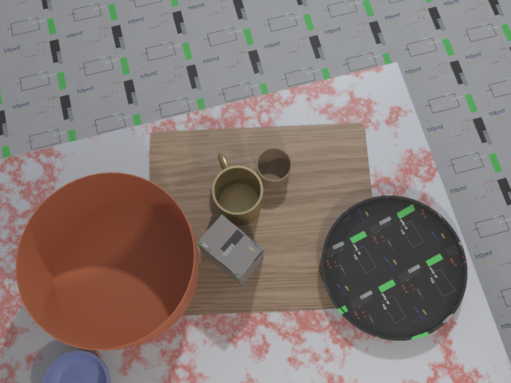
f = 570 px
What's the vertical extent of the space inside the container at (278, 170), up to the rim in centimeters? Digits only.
3.8

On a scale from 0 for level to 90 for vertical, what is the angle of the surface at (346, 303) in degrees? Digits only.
32

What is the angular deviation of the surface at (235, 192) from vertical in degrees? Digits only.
90

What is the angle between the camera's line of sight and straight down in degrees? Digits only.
16

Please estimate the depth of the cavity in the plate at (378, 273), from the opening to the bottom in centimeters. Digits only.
1.9

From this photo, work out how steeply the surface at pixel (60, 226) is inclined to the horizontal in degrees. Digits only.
84

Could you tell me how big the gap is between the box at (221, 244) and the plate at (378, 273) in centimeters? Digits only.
9.3

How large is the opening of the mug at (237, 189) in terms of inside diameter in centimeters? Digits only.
7.2

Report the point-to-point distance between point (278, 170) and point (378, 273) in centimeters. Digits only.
24.0

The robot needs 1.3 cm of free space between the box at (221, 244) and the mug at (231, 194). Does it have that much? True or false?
false

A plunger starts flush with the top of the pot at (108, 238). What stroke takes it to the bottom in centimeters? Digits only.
12.7

